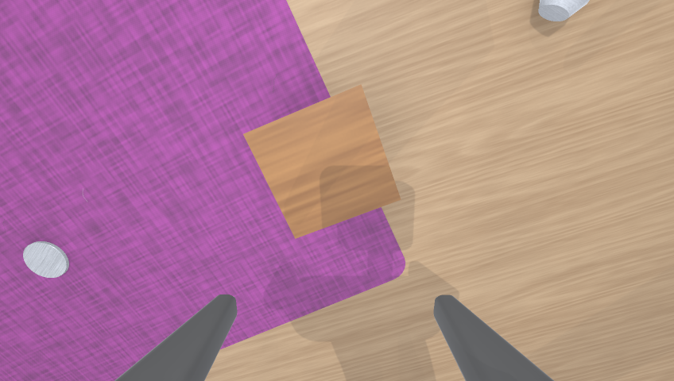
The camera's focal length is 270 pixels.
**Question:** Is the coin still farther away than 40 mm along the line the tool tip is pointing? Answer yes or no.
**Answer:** Yes

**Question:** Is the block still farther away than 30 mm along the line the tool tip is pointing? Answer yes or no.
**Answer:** No

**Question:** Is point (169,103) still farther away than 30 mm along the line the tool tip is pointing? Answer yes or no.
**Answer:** Yes

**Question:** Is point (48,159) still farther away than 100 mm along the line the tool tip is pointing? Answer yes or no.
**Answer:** No

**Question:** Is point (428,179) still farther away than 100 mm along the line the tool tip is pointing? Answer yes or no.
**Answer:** No

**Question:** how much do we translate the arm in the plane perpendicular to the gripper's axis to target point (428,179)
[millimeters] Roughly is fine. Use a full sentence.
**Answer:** Aiming the tool tip at point (428,179) without moving forward requires 51 mm right and 31 mm up.

